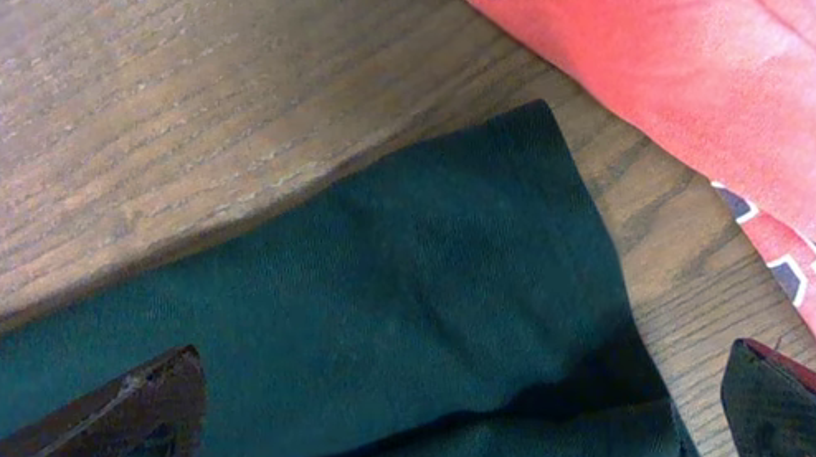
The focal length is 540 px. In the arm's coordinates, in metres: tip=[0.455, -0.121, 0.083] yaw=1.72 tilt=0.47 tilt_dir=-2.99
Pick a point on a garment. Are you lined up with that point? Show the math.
Garment: at (407, 324)
Spot straight below the gripper: (460, 306)
Error right in the image ≈ -0.018 m
Error up in the image ≈ -0.006 m
Image right, in the arm's axes = (cos(yaw), sin(yaw)) = (cos(1.72), sin(1.72)) = (-0.149, 0.989)
Image up, in the arm's axes = (-sin(yaw), cos(yaw)) = (-0.989, -0.149)
Move = error right × image right + error up × image up = -0.018 × (-0.149, 0.989) + (-0.006) × (-0.989, -0.149) = (0.009, -0.017) m
New position = tip + move = (0.455, -0.121) + (0.009, -0.017) = (0.464, -0.138) m
Length of the move = √(0.009² + (-0.017)²) = 0.019 m
Lined up (within 0.02 m)? 0.019 < 0.02, so yes
